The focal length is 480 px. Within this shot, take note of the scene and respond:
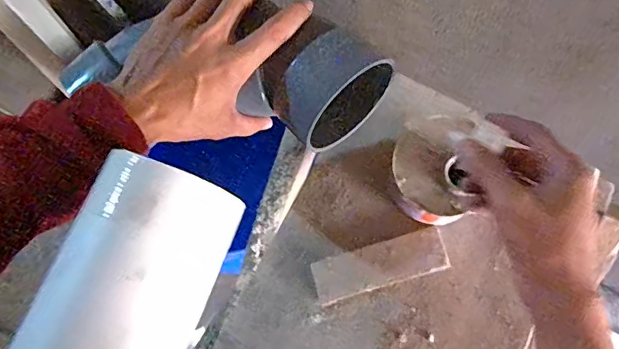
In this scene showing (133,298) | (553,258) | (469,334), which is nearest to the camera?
(133,298)

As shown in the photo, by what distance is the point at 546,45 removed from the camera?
0.805 meters

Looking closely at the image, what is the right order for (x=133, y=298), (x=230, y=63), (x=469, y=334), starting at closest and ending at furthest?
(x=133, y=298), (x=230, y=63), (x=469, y=334)

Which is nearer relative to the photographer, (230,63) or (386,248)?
(230,63)

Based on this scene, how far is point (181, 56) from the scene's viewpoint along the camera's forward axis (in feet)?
1.128

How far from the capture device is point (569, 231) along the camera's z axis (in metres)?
0.298

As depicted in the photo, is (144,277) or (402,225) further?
(402,225)

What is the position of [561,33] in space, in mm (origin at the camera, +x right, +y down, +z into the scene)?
(413, -231, 770)

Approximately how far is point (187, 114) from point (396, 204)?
0.271m

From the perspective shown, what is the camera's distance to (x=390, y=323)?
0.525m

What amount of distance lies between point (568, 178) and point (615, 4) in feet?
1.683

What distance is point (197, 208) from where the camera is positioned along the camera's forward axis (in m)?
0.285

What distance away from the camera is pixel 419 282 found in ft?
1.722

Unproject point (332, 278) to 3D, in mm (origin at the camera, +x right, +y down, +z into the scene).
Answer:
(26, 113, 532)

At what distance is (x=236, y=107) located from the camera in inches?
15.11

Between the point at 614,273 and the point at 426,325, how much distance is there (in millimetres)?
1968

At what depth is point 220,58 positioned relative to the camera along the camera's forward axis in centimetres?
34.3

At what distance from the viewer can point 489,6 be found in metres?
0.810

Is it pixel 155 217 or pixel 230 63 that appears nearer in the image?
pixel 155 217

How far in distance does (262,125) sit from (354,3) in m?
0.605

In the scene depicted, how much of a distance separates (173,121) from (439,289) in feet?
1.101

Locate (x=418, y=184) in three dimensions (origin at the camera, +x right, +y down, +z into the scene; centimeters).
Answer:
(10.5, 0.9, 46.1)

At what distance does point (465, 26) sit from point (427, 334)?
59.6cm
